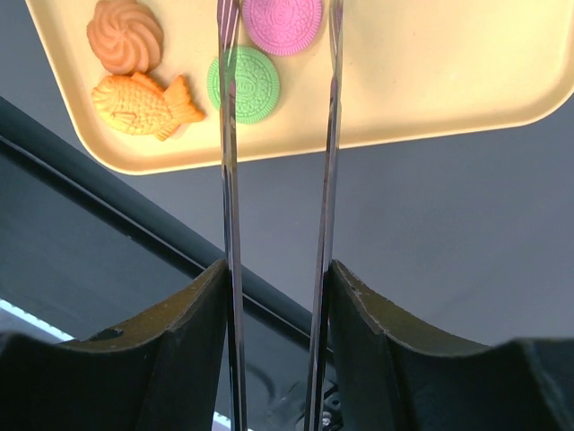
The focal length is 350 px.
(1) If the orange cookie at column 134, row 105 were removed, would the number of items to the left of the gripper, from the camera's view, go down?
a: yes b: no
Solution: a
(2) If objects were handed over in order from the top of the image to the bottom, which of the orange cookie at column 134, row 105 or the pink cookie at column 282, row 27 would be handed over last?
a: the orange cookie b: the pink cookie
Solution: a
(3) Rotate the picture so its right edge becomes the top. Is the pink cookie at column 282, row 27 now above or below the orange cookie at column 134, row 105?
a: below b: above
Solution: b
